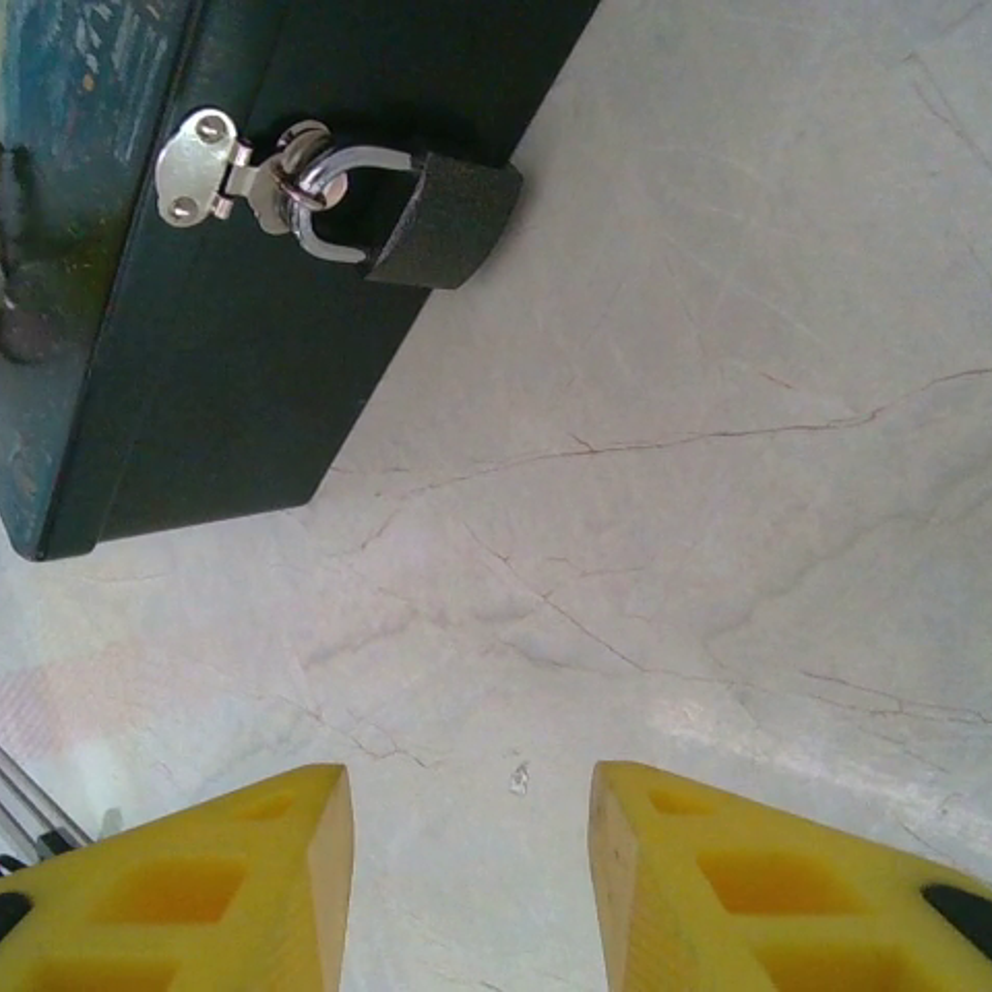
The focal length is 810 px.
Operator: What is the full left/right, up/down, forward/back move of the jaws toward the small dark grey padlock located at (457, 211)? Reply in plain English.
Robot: 0.2 cm left, 5.1 cm up and 11.4 cm forward, gripper frame.
